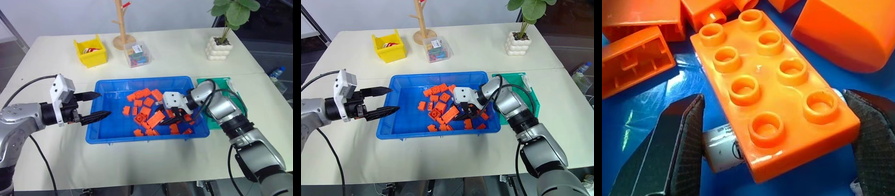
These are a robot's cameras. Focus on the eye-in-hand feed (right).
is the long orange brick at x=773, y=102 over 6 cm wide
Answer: No.
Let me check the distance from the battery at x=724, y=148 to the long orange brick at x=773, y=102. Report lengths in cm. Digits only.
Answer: 2.1
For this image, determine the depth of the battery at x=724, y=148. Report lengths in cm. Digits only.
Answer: 9.5
